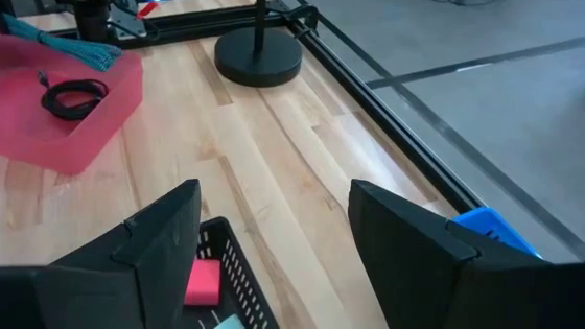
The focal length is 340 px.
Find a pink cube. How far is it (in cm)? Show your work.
Position in the image: (201, 282)
Edges: (202, 259), (202, 305)
Apparent size = 305 - 259 = 46 px
Actual size: about 3.9 cm
Depth = focal length * actual size / apparent size = 340 * 3.9 / 46 = 28.8 cm
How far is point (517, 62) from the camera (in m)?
2.355
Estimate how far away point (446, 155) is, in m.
1.687
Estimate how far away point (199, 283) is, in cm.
30.2
